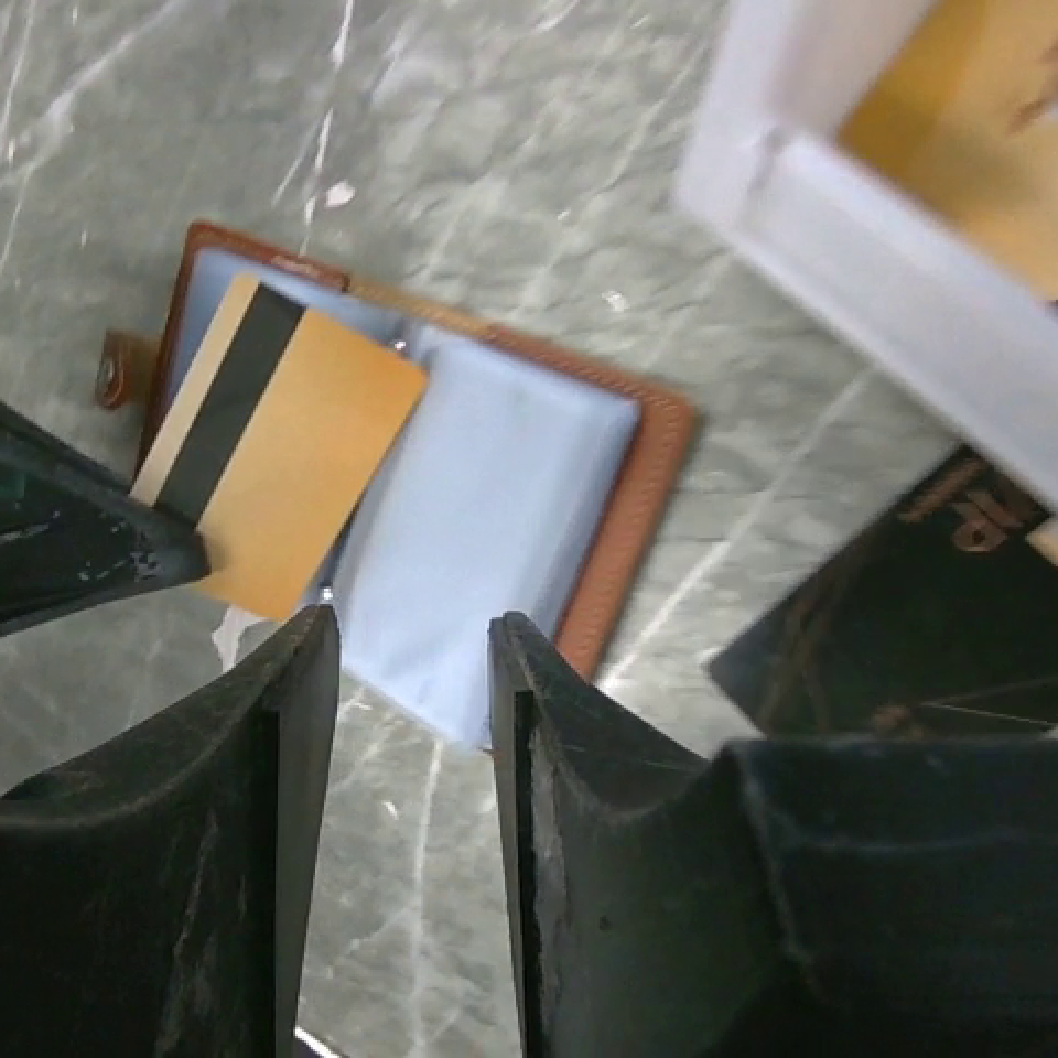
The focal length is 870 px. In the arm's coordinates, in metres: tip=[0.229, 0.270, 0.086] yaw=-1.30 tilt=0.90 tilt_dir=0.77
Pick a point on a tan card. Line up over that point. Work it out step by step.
Tan card: pixel (1003, 109)
Where the gripper would land: (589, 561)
Offset right in the picture ≈ 0.080 m
Offset up in the picture ≈ 0.090 m
Picture right, in the arm's axes = (cos(yaw), sin(yaw)) = (cos(-1.30), sin(-1.30)) = (0.267, -0.964)
Picture up, in the arm's axes = (-sin(yaw), cos(yaw)) = (0.964, 0.267)
Move = offset right × picture right + offset up × picture up = 0.080 × (0.267, -0.964) + 0.090 × (0.964, 0.267) = (0.108, -0.053) m
Target = tip + move = (0.229, 0.270) + (0.108, -0.053) = (0.337, 0.217) m
Length of the move = √(0.108² + (-0.053)²) = 0.120 m
Lined up before moving (within 0.02 m)? 0.120 ≥ 0.02, so no
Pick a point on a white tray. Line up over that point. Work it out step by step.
White tray: pixel (827, 221)
Where the gripper would land: (589, 561)
Offset right in the picture ≈ 0.056 m
Offset up in the picture ≈ 0.068 m
Picture right, in the arm's axes = (cos(yaw), sin(yaw)) = (cos(-1.30), sin(-1.30)) = (0.267, -0.964)
Picture up, in the arm's axes = (-sin(yaw), cos(yaw)) = (0.964, 0.267)
Move = offset right × picture right + offset up × picture up = 0.056 × (0.267, -0.964) + 0.068 × (0.964, 0.267) = (0.081, -0.036) m
Target = tip + move = (0.229, 0.270) + (0.081, -0.036) = (0.310, 0.234) m
Length of the move = √(0.081² + (-0.036)²) = 0.089 m
Lined up before moving (within 0.02 m)? 0.089 ≥ 0.02, so no
